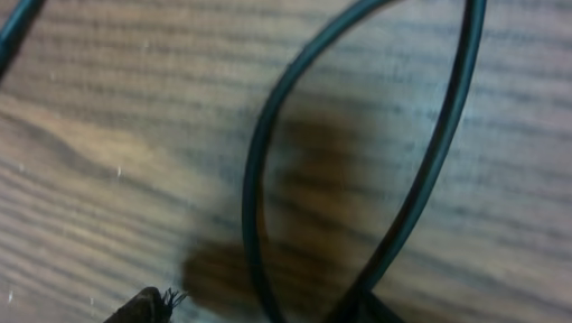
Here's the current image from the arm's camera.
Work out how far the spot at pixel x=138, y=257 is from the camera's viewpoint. approximately 10.8 cm
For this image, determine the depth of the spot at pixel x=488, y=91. approximately 9.5 cm
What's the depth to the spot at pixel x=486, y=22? approximately 9.4 cm
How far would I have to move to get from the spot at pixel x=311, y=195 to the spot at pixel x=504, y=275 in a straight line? approximately 5.3 cm
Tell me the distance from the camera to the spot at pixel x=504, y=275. approximately 9.5 cm
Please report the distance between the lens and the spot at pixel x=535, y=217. approximately 9.4 cm
